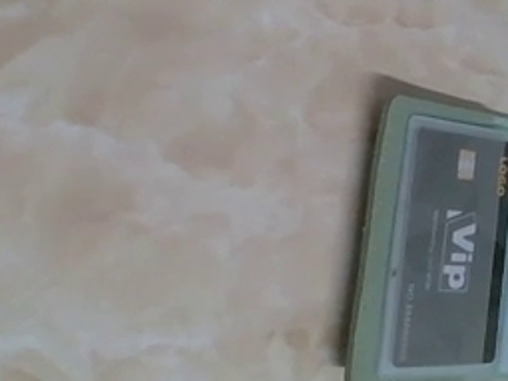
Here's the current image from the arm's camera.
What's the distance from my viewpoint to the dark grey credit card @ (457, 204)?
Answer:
29.0 cm.
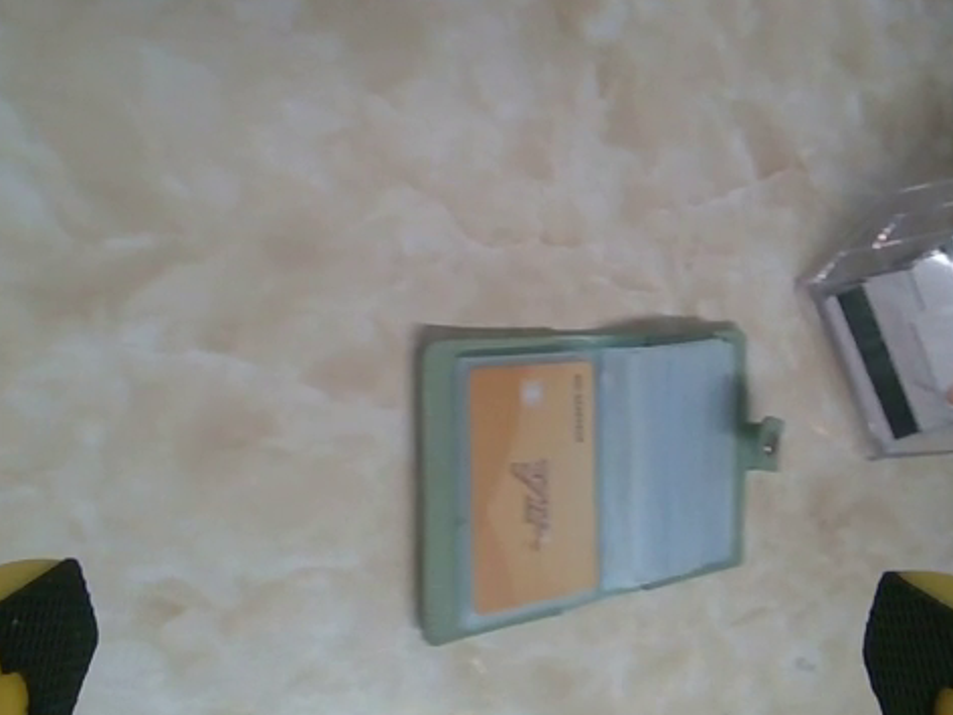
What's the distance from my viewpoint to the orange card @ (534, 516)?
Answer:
28.5 cm.
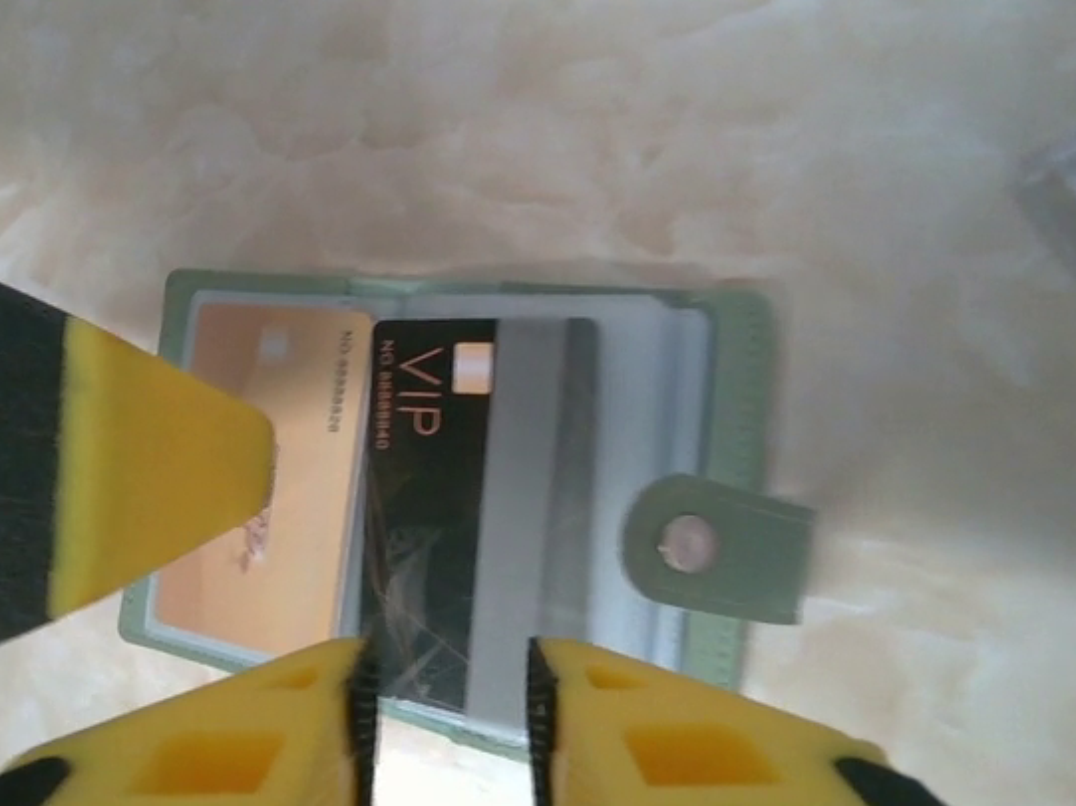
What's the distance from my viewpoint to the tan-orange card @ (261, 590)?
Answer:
19.3 cm.
